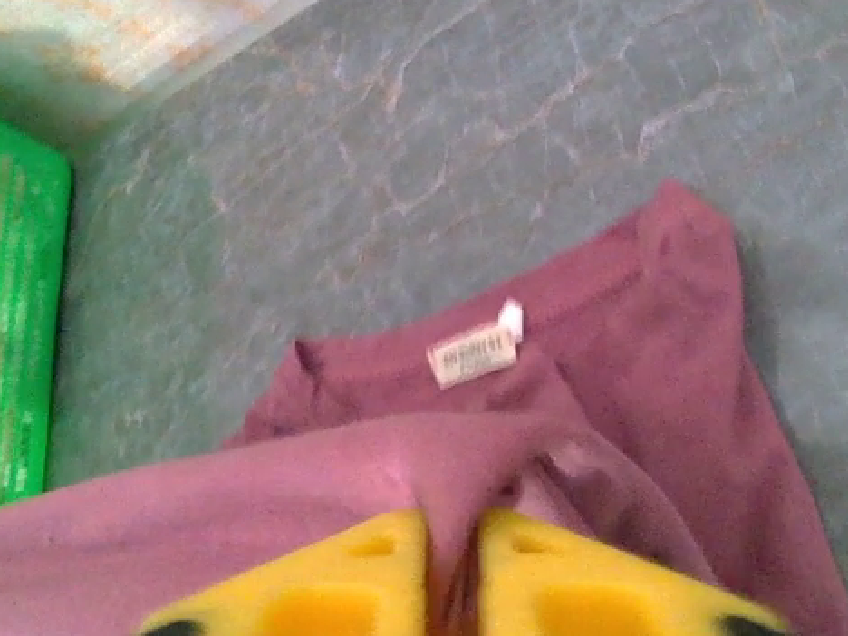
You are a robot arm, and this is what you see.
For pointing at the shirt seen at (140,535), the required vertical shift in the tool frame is down.
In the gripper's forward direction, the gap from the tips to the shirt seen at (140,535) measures 3.6 cm.
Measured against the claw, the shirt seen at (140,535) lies left.
